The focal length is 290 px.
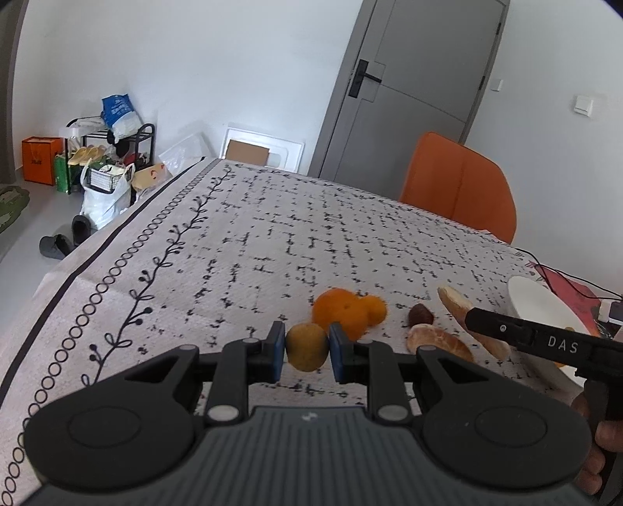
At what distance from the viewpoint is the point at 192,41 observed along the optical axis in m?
1.224

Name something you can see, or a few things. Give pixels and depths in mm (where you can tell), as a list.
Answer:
- brown nut-like fruit [420,314]: 242 mm
- small yellow-green fruit [306,347]: 128 mm
- orange chair [459,182]: 794 mm
- black cable [572,283]

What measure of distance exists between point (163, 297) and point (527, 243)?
1350 millimetres

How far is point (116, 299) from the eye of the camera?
178 mm

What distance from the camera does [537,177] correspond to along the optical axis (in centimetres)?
96.6

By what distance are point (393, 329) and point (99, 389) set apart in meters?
0.228

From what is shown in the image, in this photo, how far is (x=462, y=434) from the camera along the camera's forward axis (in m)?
0.048

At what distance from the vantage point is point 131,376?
0.227ft

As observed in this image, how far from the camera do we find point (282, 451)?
47mm

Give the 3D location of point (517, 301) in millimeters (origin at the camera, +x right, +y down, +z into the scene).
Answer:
(277, 55, 310)

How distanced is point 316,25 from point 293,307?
1661 millimetres

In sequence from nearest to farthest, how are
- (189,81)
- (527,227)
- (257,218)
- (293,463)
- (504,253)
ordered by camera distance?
(293,463), (257,218), (504,253), (527,227), (189,81)

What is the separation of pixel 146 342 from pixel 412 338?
203 mm

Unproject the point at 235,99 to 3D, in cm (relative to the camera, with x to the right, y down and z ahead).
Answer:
(-42.5, -93.4, 145.7)

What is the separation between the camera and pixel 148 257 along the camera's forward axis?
22.4 cm

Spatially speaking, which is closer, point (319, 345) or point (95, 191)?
point (319, 345)

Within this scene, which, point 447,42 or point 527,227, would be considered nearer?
point 527,227

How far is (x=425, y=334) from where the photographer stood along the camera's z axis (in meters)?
0.224
